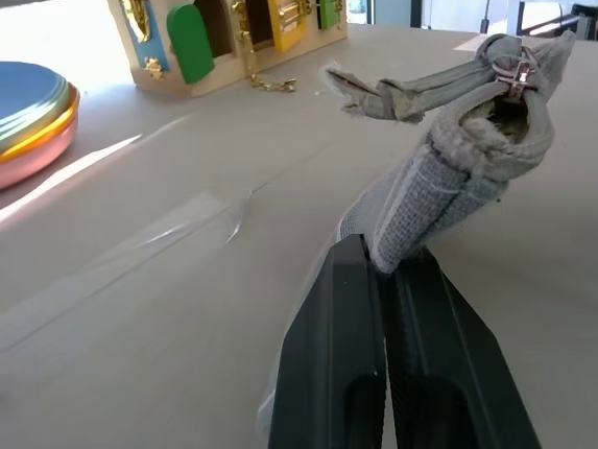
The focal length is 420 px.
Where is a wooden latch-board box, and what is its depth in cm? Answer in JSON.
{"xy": [224, 18], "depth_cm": 45.0}
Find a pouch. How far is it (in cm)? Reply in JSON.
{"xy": [460, 163], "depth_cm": 6.2}
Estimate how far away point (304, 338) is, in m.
0.064
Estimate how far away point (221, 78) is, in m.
0.460
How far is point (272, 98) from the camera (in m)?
0.422
